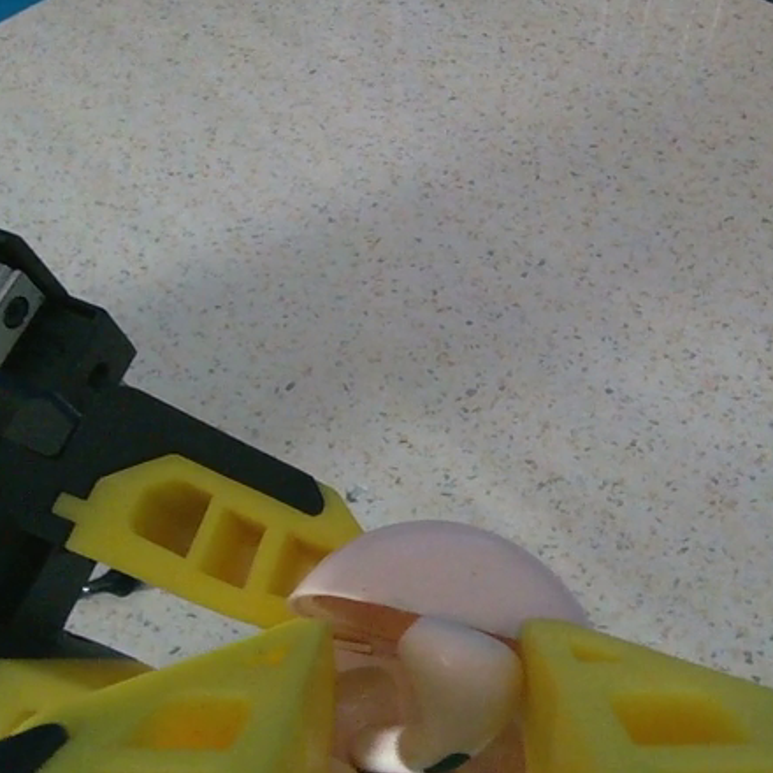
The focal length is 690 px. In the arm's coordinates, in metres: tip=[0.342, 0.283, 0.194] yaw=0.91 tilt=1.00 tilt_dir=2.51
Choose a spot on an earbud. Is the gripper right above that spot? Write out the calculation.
Earbud: pixel (466, 675)
Going straight down, the gripper lands at: (425, 652)
Gap right in the picture ~ 0.004 m
Gap up in the picture ~ -0.004 m
Picture right, in the arm's axes = (cos(yaw), sin(yaw)) = (cos(0.91), sin(0.91)) = (0.614, 0.790)
Picture up, in the arm's axes = (-sin(yaw), cos(yaw)) = (-0.790, 0.614)
Move = gap right * picture right + gap up * picture up = 0.004 * (0.614, 0.790) + (-0.004) * (-0.790, 0.614) = (0.006, 0.001) m
Goal = tip + move = (0.342, 0.283) + (0.006, 0.001) = (0.348, 0.284) m
Distance to move = sqrt(0.006**2 + 0.001**2) = 0.006 m
Lined up (within 0.02 m)? 0.006 < 0.02, so yes
